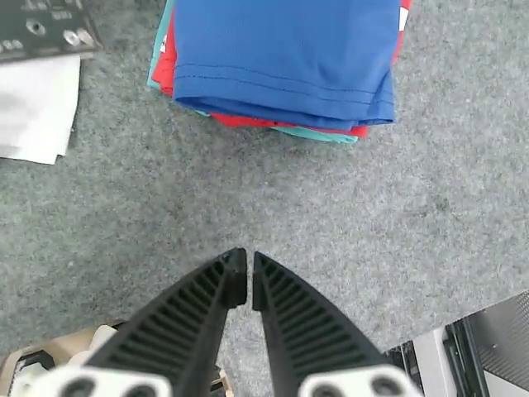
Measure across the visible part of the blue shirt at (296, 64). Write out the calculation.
Physical span ≈ 13.0 cm
Opposite edges: (176, 64), (389, 64)
Apparent span = 389 - 176 = 213 px
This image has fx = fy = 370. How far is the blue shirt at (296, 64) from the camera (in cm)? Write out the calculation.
Distance = focal length × physical span / apparent span = 370 × 13.0 / 213 = 22.6 cm
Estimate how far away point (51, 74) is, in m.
0.230
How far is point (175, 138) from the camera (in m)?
0.252
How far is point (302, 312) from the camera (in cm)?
10.1
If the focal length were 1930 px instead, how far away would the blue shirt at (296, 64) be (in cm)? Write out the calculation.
Distance = focal length × physical span / apparent span = 1930 × 13.0 / 213 = 117.8 cm
